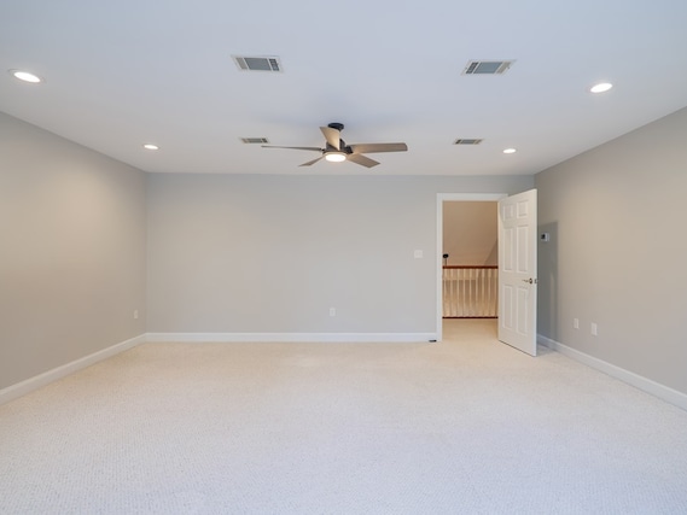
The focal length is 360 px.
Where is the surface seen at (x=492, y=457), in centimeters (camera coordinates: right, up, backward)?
(95, -127, -223)

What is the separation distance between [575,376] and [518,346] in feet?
3.43

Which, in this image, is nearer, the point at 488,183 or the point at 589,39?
the point at 589,39

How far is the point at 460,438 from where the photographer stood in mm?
2473

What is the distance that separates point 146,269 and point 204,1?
4.37 meters

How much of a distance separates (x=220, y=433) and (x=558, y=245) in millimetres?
4409

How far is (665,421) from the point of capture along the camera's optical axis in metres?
2.65

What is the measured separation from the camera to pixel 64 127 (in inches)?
137

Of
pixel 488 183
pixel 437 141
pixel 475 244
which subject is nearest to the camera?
pixel 437 141

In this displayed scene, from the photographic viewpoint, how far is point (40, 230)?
354cm

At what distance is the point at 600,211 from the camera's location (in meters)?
3.80

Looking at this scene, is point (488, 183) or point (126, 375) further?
point (488, 183)

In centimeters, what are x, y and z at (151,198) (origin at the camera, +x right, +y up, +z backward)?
(-278, 86, -529)

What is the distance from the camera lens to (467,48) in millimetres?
2066

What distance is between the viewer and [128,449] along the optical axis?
2415 millimetres

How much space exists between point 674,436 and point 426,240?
3.39 metres

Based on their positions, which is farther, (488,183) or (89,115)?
(488,183)

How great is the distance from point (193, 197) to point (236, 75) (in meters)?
3.22

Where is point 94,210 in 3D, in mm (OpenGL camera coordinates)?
(-2879, 547, -4260)

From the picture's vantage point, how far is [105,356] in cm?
446

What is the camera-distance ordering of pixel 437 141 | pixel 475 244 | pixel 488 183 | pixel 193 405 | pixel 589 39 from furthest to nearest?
pixel 475 244 > pixel 488 183 > pixel 437 141 > pixel 193 405 > pixel 589 39

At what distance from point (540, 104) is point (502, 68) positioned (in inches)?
29.2

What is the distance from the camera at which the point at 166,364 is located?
4.23m
